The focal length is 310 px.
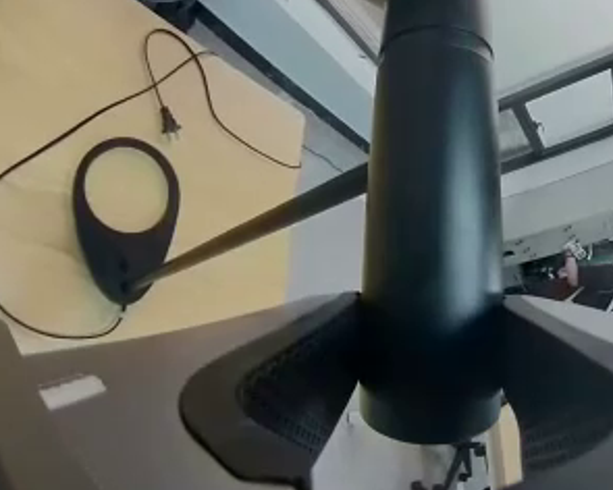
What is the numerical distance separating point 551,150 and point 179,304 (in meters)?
2.99

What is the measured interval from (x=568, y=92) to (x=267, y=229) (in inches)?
98.83

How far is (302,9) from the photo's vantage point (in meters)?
1.32

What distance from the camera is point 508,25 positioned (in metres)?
1.23

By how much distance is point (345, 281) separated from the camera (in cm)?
188.5

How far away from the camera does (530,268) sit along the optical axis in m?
3.37

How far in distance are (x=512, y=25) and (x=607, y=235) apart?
2.32 m

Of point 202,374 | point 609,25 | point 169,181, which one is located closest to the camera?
point 202,374

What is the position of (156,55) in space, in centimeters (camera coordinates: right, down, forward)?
(-27.0, -28.6, 47.3)

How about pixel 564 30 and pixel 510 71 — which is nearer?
pixel 564 30

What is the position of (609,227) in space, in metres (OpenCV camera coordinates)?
(2.614, 0.041, 1.963)

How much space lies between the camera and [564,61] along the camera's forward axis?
4.301ft

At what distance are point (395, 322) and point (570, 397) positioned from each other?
0.05 m

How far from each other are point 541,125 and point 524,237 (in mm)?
1010

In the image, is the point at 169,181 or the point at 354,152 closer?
the point at 169,181

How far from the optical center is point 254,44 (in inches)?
58.25

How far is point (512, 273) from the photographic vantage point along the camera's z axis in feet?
10.85

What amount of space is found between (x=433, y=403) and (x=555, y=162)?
3.02 meters

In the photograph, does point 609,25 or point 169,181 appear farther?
point 609,25

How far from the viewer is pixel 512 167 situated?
8.052ft

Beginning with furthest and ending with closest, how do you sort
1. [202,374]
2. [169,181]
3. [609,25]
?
[609,25] → [169,181] → [202,374]

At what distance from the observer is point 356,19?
1483 millimetres

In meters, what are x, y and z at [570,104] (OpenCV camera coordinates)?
(1.964, -0.984, 1.630)
